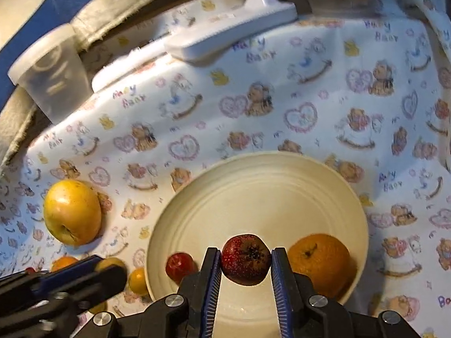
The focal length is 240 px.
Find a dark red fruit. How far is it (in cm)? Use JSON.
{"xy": [246, 258], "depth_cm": 11.3}
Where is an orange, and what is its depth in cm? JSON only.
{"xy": [319, 256], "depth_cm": 14.9}
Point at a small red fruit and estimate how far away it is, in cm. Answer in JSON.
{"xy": [181, 265], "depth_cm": 19.7}
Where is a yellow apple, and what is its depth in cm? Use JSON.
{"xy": [71, 206], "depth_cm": 23.9}
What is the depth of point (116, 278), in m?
0.126
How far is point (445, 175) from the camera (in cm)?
22.1
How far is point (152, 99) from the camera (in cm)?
21.6
